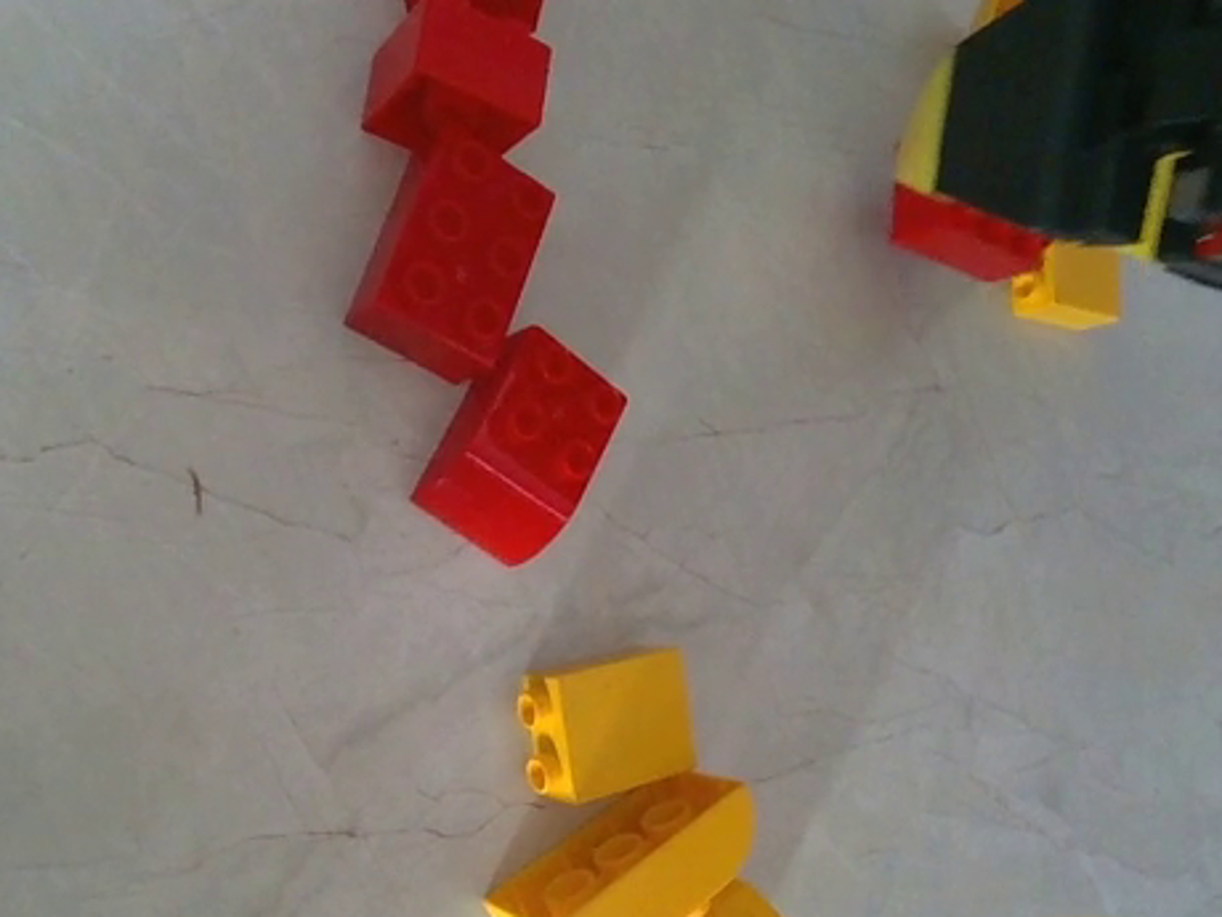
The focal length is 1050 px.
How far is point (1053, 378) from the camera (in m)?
0.368
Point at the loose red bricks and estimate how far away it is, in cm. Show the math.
Pixel: (476, 248)
Opposite edges: (413, 361), (493, 153)
Apparent size = √((493 - 413)² + (361 - 153)²) = 223 px
Physical size ≈ 5.1 cm
Distance = focal length × physical size / apparent size = 1050 × 5.1 / 223 = 24.0 cm
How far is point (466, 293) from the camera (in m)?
0.235
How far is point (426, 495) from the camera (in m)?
0.244
